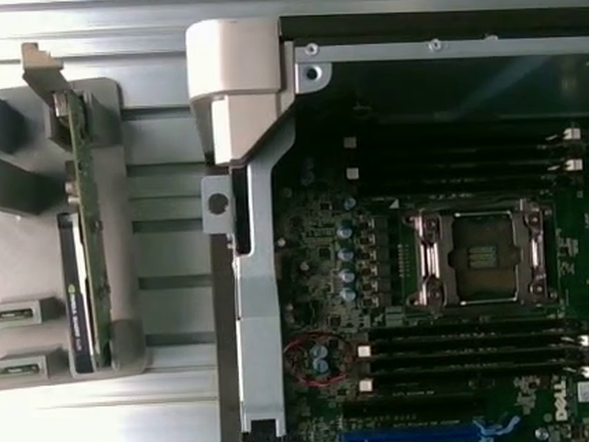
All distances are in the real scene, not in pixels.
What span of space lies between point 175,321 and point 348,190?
148 mm

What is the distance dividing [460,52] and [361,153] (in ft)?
0.470

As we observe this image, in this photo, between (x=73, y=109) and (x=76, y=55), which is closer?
(x=73, y=109)

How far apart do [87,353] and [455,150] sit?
0.268 m

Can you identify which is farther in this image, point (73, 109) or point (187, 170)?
point (187, 170)

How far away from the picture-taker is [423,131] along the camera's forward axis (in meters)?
0.374

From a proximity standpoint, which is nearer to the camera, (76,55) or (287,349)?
(287,349)

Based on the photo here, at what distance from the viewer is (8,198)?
31.4 centimetres

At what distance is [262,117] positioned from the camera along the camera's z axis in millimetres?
217

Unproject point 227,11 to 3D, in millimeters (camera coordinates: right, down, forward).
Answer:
(-49, -149, 391)

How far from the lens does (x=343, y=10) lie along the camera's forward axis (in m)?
0.398

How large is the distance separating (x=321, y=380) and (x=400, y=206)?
0.419 feet

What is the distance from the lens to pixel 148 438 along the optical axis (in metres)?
0.357

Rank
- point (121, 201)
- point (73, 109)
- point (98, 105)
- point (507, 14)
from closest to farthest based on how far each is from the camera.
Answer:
1. point (507, 14)
2. point (73, 109)
3. point (98, 105)
4. point (121, 201)

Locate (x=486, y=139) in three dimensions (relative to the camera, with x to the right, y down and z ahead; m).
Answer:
(0.128, -0.054, 0.378)

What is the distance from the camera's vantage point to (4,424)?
0.349 metres

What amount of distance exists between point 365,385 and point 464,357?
0.073 metres

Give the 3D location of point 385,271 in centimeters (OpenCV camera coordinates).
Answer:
(5.9, 3.3, 36.1)

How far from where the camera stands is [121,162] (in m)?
0.370

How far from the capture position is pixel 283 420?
207 mm

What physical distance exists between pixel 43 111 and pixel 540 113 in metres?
0.321

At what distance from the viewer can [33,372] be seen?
33.0 centimetres

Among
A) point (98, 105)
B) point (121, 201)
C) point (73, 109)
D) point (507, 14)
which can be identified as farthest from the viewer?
point (121, 201)
